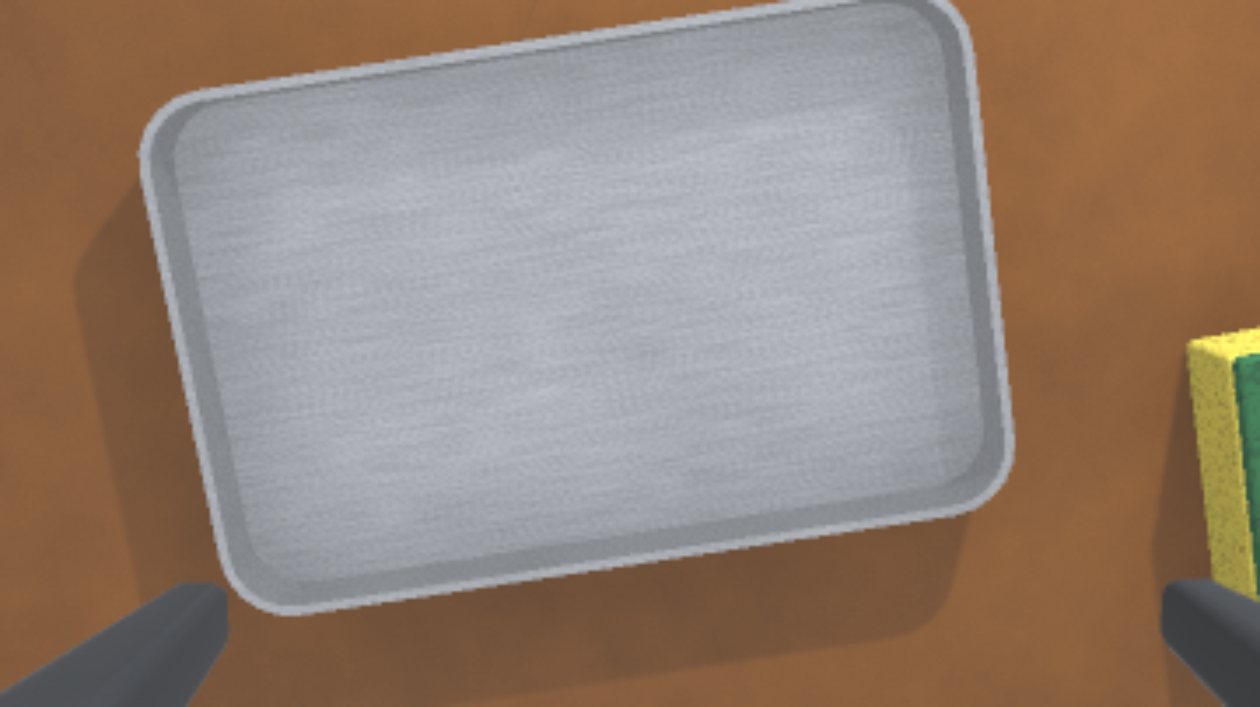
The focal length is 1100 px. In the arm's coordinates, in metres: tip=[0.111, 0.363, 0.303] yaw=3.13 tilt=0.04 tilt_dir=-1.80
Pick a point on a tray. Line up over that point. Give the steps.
Tray: pixel (586, 299)
Going straight down, the gripper lands at: (627, 285)
Gap right in the picture ≈ -0.014 m
Gap up in the picture ≈ -0.004 m
Picture right, in the arm's axes = (cos(yaw), sin(yaw)) = (cos(3.13), sin(3.13)) = (-1.000, 0.012)
Picture up, in the arm's axes = (-sin(yaw), cos(yaw)) = (-0.012, -1.000)
Move = gap right × picture right + gap up × picture up = -0.014 × (-1.000, 0.012) + (-0.004) × (-0.012, -1.000) = (0.014, 0.004) m
Goal = tip + move = (0.111, 0.363) + (0.014, 0.004) = (0.125, 0.367) m
Distance to move = √(0.014² + 0.004²) = 0.015 m
Lined up to begin with (within 0.02 m)? 0.015 < 0.02, so yes
